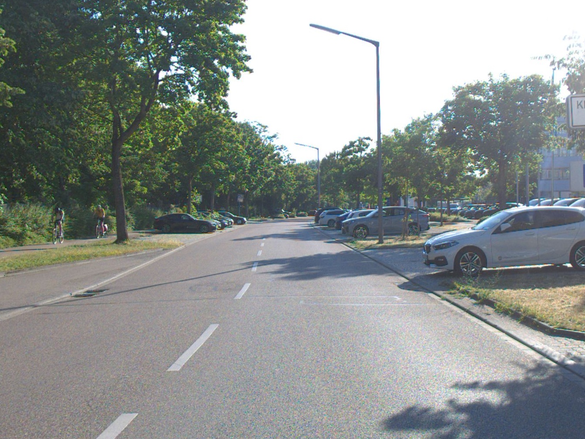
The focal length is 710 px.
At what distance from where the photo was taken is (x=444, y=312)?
11.1 metres

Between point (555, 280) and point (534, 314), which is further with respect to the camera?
point (555, 280)

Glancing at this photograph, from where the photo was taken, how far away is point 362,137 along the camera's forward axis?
53409 mm

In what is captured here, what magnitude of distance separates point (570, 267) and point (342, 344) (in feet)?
34.4

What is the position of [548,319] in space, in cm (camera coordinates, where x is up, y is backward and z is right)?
(-128, -943, 344)

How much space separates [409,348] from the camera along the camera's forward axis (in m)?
8.19

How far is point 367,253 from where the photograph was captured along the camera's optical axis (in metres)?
25.7

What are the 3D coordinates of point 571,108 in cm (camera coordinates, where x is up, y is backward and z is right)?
(149, -983, 393)

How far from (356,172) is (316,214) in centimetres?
1782

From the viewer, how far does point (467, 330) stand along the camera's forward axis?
9.32 meters

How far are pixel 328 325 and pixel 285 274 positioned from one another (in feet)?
27.4

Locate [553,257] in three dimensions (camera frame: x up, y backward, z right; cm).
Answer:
(-82, -1605, 598)

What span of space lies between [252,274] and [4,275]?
6.43 m

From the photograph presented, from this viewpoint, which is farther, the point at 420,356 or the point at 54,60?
the point at 54,60

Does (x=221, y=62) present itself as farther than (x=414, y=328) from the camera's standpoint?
Yes

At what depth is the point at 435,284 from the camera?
15.1 meters

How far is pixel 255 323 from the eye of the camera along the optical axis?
33.4 feet

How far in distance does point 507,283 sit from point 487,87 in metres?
23.6

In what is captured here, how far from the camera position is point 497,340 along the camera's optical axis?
339 inches

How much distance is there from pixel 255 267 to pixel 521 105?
19.6m

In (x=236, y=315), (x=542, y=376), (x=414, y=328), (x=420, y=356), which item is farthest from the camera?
(x=236, y=315)

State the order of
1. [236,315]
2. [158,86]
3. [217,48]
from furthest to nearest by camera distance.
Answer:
[158,86]
[217,48]
[236,315]

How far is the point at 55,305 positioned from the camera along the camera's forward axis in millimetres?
13862
